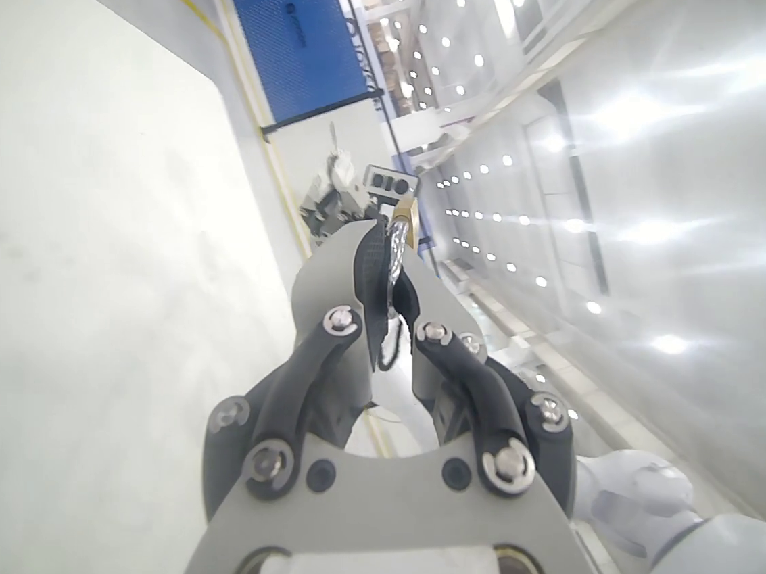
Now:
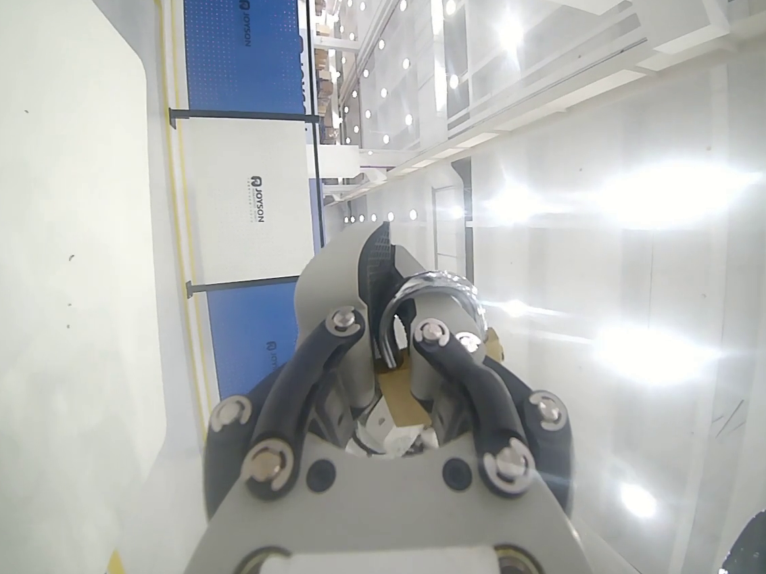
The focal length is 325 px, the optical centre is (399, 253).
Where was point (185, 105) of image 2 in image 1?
[271, 120]
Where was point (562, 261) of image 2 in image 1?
[699, 164]
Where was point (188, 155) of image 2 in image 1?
[286, 164]
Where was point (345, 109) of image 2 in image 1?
[411, 74]
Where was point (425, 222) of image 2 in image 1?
[522, 164]
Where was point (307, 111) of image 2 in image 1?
[372, 89]
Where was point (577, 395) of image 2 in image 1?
[744, 319]
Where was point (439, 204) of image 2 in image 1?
[534, 141]
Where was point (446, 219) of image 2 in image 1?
[546, 155]
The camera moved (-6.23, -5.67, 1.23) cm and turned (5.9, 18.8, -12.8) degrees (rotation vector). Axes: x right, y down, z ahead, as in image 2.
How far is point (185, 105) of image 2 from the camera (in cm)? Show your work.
In image 1: (271, 120)
Lens distortion: too large to triangulate
Depth ≈ 252.3 cm
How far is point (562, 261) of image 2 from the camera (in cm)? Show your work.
In image 1: (699, 164)
Lens distortion: too large to triangulate
Depth ≈ 377.0 cm
